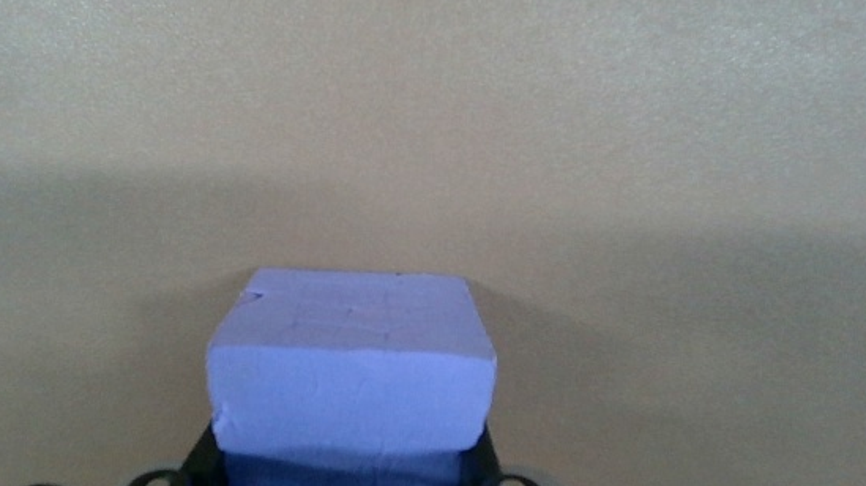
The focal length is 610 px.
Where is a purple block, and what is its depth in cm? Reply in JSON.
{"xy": [327, 363], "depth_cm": 12.3}
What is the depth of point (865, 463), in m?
0.18
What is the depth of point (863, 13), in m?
0.16
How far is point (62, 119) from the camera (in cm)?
17.6
